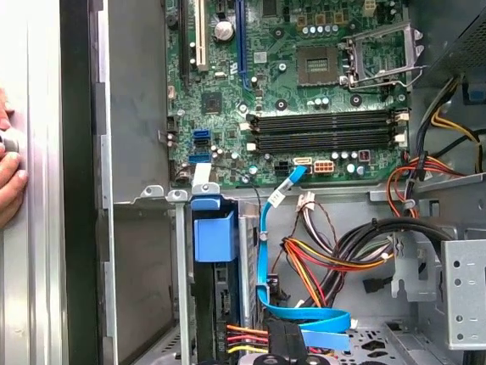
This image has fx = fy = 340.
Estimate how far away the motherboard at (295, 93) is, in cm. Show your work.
Real span ≈ 24.2 cm
Endpoints: (168, 93), (407, 93)
Span in pixels = 407 − 168 = 239 px
Distance from the camera = focal length × real span ÷ span in pixels = 340 × 24.2 ÷ 239 = 34.4 cm
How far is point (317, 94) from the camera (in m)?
0.34
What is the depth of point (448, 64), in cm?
28.8
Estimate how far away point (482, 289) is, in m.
0.18
